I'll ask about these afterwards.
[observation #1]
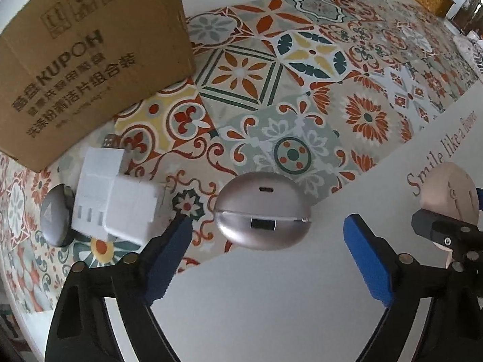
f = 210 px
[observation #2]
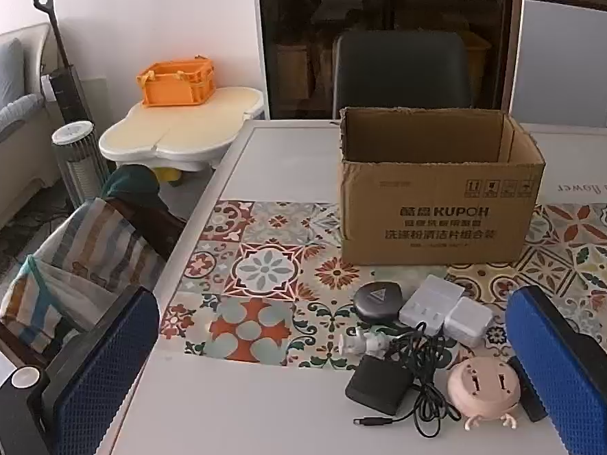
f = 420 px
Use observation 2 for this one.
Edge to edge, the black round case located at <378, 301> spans 5.6 cm.
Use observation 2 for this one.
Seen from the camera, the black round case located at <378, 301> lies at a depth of 43.8 cm.
